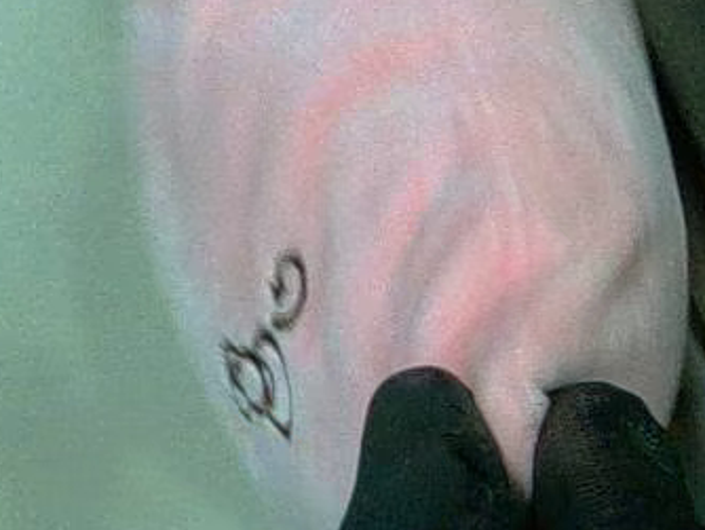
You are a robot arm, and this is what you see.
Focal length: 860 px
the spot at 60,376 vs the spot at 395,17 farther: spot at 60,376
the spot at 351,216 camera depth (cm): 13.9
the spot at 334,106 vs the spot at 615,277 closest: spot at 615,277
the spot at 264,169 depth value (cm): 17.6
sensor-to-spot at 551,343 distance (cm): 9.7
